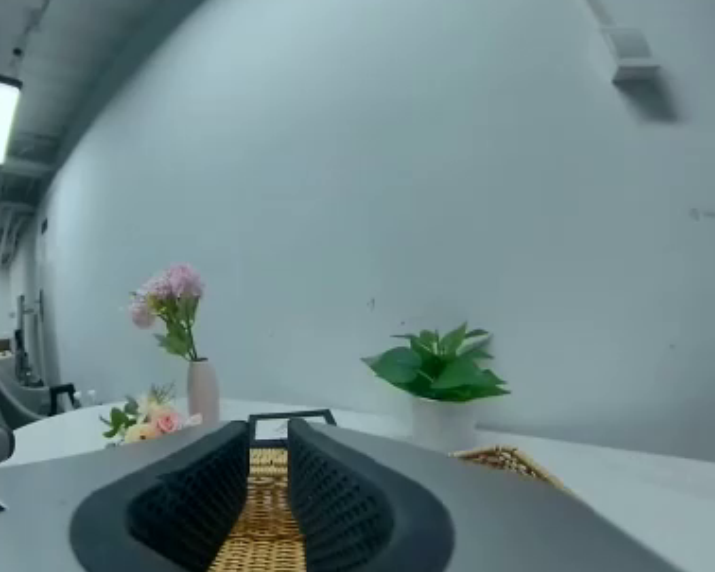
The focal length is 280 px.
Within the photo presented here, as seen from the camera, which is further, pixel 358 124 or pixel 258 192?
pixel 258 192

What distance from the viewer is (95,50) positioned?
107.1 centimetres

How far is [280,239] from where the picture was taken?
0.617 m

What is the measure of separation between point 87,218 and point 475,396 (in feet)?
6.382

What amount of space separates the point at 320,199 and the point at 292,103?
0.271 m

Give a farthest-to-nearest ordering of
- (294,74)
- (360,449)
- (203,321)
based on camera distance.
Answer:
(203,321), (294,74), (360,449)

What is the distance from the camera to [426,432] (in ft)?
1.262

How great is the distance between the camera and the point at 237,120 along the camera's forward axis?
675mm

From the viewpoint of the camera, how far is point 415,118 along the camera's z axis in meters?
0.511

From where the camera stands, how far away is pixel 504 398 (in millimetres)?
461

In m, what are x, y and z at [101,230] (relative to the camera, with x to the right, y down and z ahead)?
(-1.276, -0.294, 1.055)

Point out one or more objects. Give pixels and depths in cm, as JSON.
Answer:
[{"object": "potted plant", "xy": [441, 362], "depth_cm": 38.1}]

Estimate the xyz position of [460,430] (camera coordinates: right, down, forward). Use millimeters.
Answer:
(143, 187, 368)

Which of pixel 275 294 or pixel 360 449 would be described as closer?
pixel 360 449

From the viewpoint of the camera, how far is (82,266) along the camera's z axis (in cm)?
118.0

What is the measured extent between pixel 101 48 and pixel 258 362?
2.372 metres

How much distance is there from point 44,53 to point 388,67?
244.9cm

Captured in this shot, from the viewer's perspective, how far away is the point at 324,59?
1.887 ft
